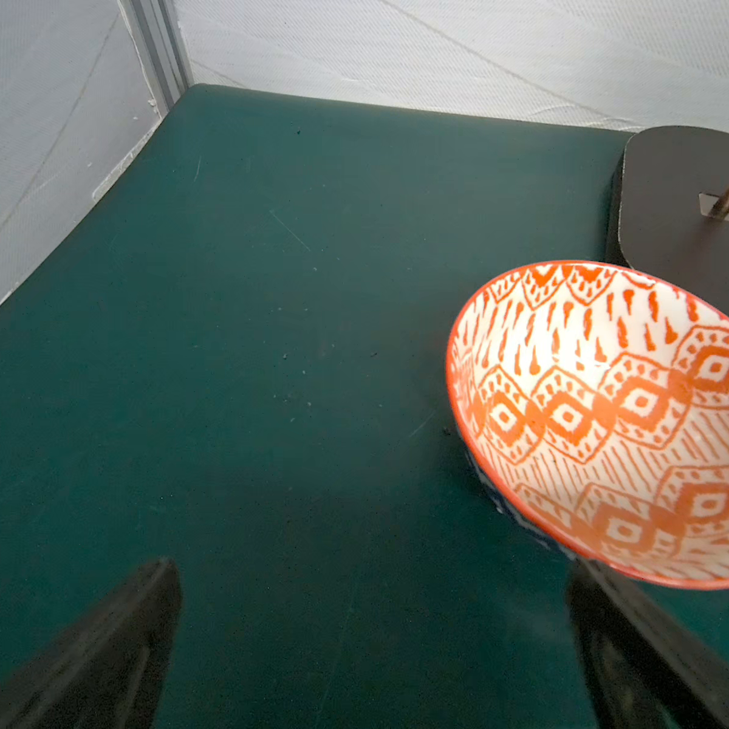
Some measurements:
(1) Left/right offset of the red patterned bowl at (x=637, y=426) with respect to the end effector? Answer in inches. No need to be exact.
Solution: 4 inches to the right
